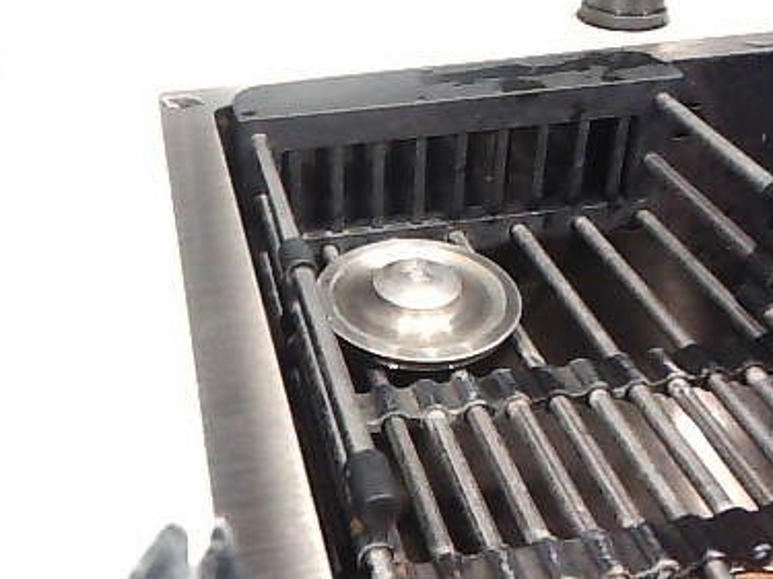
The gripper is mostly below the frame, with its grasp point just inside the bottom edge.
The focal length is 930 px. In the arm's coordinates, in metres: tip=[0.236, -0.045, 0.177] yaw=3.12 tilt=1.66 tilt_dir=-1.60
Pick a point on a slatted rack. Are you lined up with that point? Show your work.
Slatted rack: at (598, 388)
Going straight down, the gripper lands: below the image
Offset right in the image: about 0.118 m
Offset up in the image: about 0.227 m
Image right, in the arm's axes = (cos(yaw), sin(yaw)) = (cos(3.12), sin(3.12)) = (-1.000, 0.022)
Image up, in the arm's axes = (-sin(yaw), cos(yaw)) = (-0.022, -1.000)
Move = offset right * image right + offset up * image up = 0.118 * (-1.000, 0.022) + 0.227 * (-0.022, -1.000) = (-0.123, -0.224) m
Goal = tip + move = (0.236, -0.045) + (-0.123, -0.224) = (0.113, -0.269) m
Length of the move = sqrt((-0.123)^2 + (-0.224)^2) = 0.256 m
Lined up (within 0.02 m)? 0.256 >= 0.02, so no
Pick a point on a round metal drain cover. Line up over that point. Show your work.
Round metal drain cover: at (419, 295)
Going straight down, the gripper lands: below the image
Offset right in the image: about 0.054 m
Offset up in the image: about 0.265 m
Image right, in the arm's axes = (cos(yaw), sin(yaw)) = (cos(3.12), sin(3.12)) = (-1.000, 0.022)
Image up, in the arm's axes = (-sin(yaw), cos(yaw)) = (-0.022, -1.000)
Move = offset right * image right + offset up * image up = 0.054 * (-1.000, 0.022) + 0.265 * (-0.022, -1.000) = (-0.060, -0.264) m
Goal = tip + move = (0.236, -0.045) + (-0.060, -0.264) = (0.176, -0.309) m
Length of the move = sqrt((-0.060)^2 + (-0.264)^2) = 0.271 m
Lined up before moving (within 0.02 m)? 0.271 >= 0.02, so no
